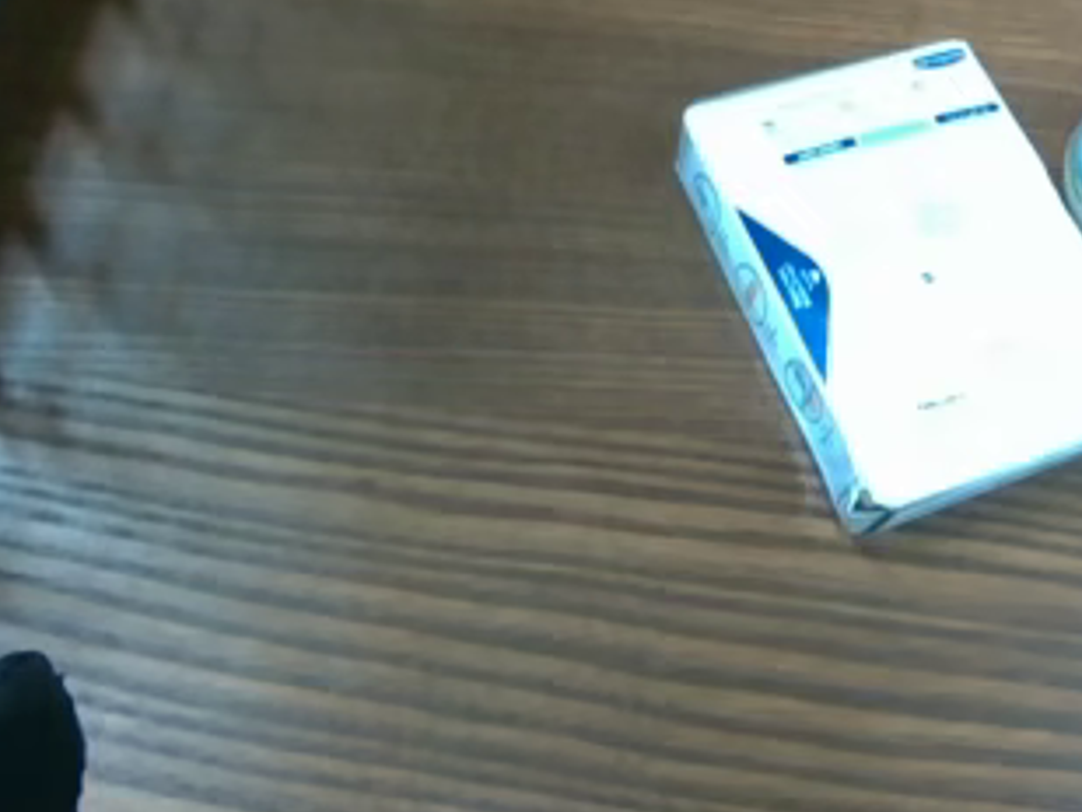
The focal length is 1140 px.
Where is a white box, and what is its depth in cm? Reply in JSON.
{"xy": [964, 358], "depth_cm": 25.4}
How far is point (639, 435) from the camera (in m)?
0.262
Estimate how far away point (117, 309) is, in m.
0.263
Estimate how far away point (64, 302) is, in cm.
26.2
